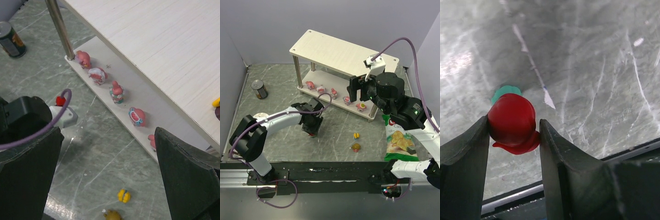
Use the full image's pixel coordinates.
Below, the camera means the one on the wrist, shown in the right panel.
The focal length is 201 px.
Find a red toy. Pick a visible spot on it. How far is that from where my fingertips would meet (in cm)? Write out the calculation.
Where the fingertips would meet: pixel (516, 122), depth ≈ 14.9 cm
Red toy: pixel (512, 123), depth ≈ 13.1 cm
Forward = object depth - fingertip depth = 13.1 - 14.9 = -1.8 cm
Right of the fingertips ≈ -0.2 cm
Down from the fingertips ≈ -0.2 cm
Total distance = √(forward² + right² + down²) = √((-1.8)² + (-0.2)² + (-0.2)²) = 1.8 cm
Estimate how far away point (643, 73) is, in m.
0.178
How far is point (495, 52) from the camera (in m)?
0.153
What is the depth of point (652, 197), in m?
0.030
